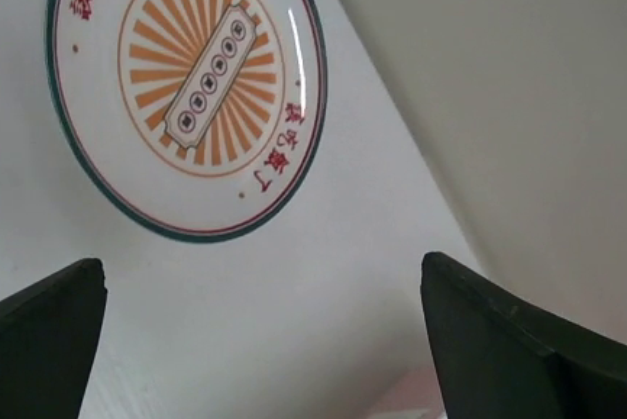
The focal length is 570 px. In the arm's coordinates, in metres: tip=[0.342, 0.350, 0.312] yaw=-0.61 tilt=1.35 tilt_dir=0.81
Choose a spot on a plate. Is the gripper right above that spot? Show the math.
Plate: at (187, 67)
Where the gripper would land: (38, 378)
Error right in the picture ≈ 0.009 m
Error up in the picture ≈ 0.120 m
Picture right, in the arm's axes = (cos(yaw), sin(yaw)) = (cos(-0.61), sin(-0.61)) = (0.820, -0.573)
Picture up, in the arm's axes = (-sin(yaw), cos(yaw)) = (0.573, 0.820)
Move = error right × picture right + error up × picture up = 0.009 × (0.820, -0.573) + 0.120 × (0.573, 0.820) = (0.076, 0.093) m
Goal = tip + move = (0.342, 0.350) + (0.076, 0.093) = (0.418, 0.443) m
Length of the move = √(0.076² + 0.093²) = 0.120 m
Lined up (within 0.02 m)? 0.120 ≥ 0.02, so no
